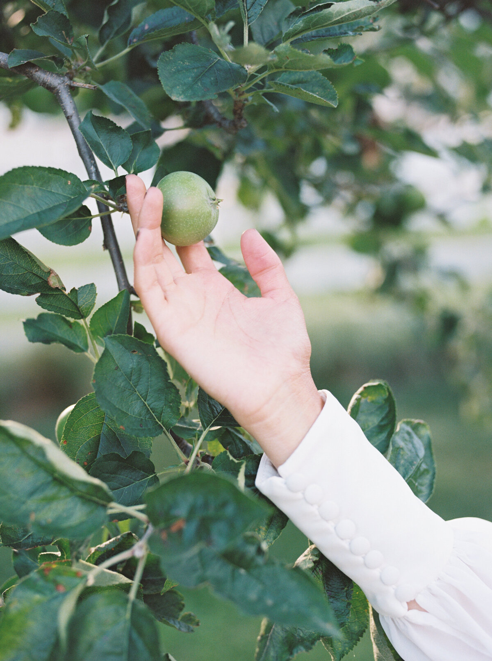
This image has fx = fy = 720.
Of the unripe green apple located at (187,208) and the dark green leaf located at (228,554), the one in front from the camera's view is the dark green leaf.
Width-wise, the button row comes in at 1.0 centimeters.
The longest side of the dark green leaf located at (228,554) is approximately 9.6 centimeters.
The dark green leaf located at (228,554) is roughly 4.4 centimeters across.
The overall length of the button row works out to 9.4 centimeters.
The width of the unripe green apple located at (187,208) is 4.3 centimeters.
Seen from the camera, the white cuff lies at a depth of 39.4 centimeters.
